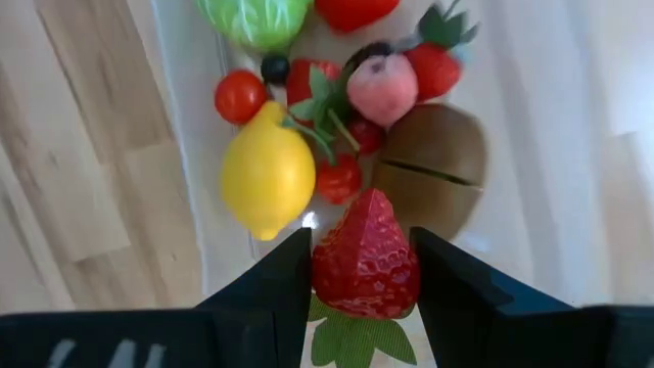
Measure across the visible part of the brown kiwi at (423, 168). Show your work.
Real size ~ 4.7 cm
Edge pixels: (382, 151), (481, 192)
Apparent size = sqrt((481 - 382)**2 + (192 - 151)**2) = 107 px
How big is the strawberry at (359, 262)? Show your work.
Real size ~ 2.8 cm
Edge pixels: (340, 222), (387, 318)
Apparent size = sqrt((387 - 340)**2 + (318 - 222)**2) = 107 px
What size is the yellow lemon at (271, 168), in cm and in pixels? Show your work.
Real size ~ 4.8 cm
Edge pixels: (231, 209), (303, 138)
Apparent size = sqrt((303 - 231)**2 + (209 - 138)**2) = 101 px
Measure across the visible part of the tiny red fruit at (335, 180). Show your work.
Real size ~ 2.3 cm
Edge pixels: (317, 188), (361, 170)
Apparent size = sqrt((361 - 317)**2 + (188 - 170)**2) = 48 px
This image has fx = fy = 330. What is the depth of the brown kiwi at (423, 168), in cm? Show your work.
Distance = focal length * real size / apparent size = 330 * 4.7 / 107 = 14.5 cm
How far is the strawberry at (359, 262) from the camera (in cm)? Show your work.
Distance = focal length * real size / apparent size = 330 * 2.8 / 107 = 8.6 cm
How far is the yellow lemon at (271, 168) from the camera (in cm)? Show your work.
Distance = focal length * real size / apparent size = 330 * 4.8 / 101 = 15.7 cm
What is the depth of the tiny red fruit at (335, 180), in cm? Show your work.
Distance = focal length * real size / apparent size = 330 * 2.3 / 48 = 15.8 cm
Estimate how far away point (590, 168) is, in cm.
20.7
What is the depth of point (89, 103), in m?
0.180
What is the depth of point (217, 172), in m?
0.194
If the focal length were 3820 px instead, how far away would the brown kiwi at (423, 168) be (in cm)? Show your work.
Distance = focal length * real size / apparent size = 3820 * 4.7 / 107 = 167.8 cm
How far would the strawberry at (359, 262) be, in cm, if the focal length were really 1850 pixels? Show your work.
Distance = focal length * real size / apparent size = 1850 * 2.8 / 107 = 48.4 cm
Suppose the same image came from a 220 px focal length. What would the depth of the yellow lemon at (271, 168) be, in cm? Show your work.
Distance = focal length * real size / apparent size = 220 * 4.8 / 101 = 10.5 cm
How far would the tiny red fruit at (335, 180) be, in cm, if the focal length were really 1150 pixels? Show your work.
Distance = focal length * real size / apparent size = 1150 * 2.3 / 48 = 55.1 cm
